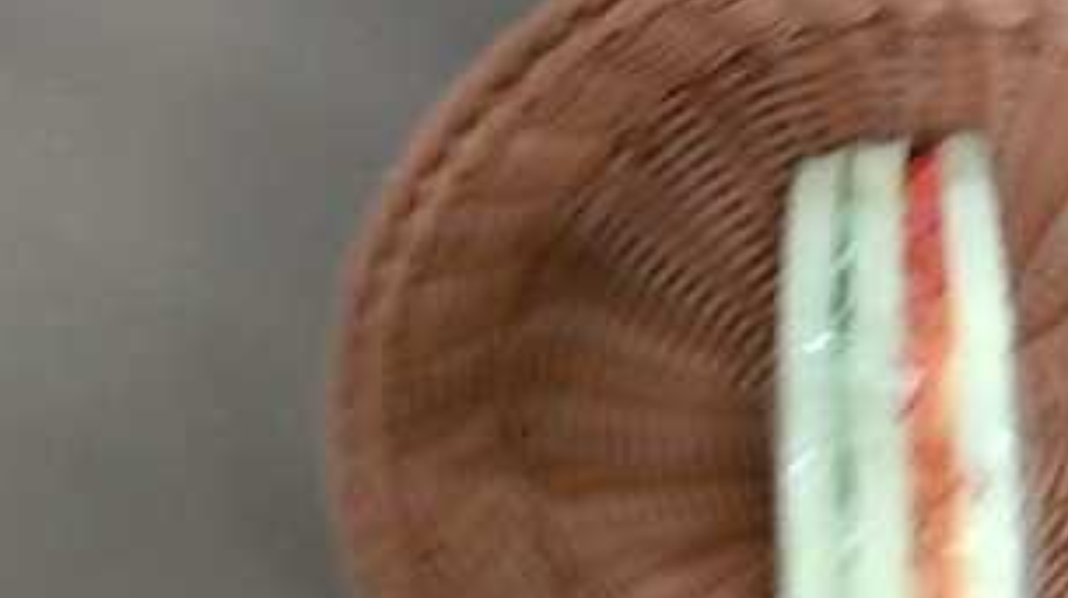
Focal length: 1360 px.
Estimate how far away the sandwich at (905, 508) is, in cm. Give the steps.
True size ≈ 5.2 cm
Edge pixels: (777, 512), (1025, 506)
Size in pixels = sqrt((1025 - 777)^2 + (512 - 506)^2) = 248 px
Distance from the camera = focal length * true size / size in pixels = 1360 * 5.2 / 248 = 28.5 cm
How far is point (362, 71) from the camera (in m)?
0.360
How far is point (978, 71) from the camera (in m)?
0.338
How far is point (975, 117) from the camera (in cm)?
34.0
